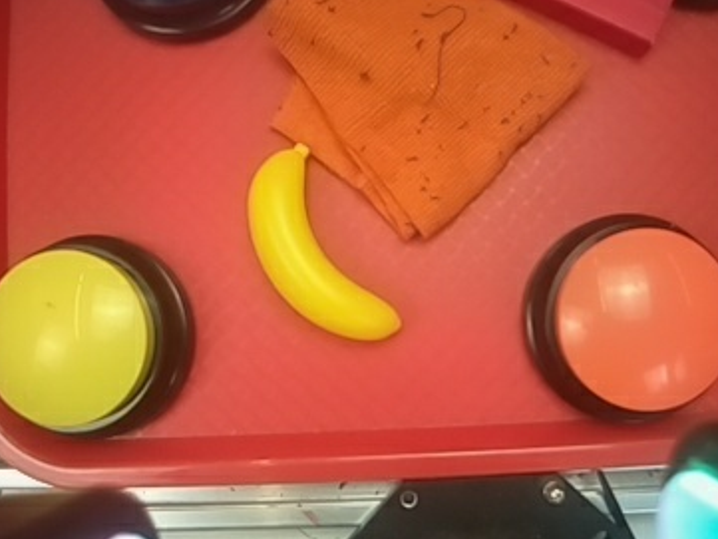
<question>How far back from the lens is the spot at pixel (307, 68)?</question>
<answer>273 mm.</answer>
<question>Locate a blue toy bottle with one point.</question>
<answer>Not in this picture.</answer>
<question>Looking at this photo, what's the depth of the orange cloth at (424, 76)?</question>
<answer>259 mm.</answer>
<question>At what distance from the camera does the glossy yellow banana appear?</question>
<answer>260 mm.</answer>
<question>Can you see the pale-yellow button?</question>
<answer>Yes.</answer>
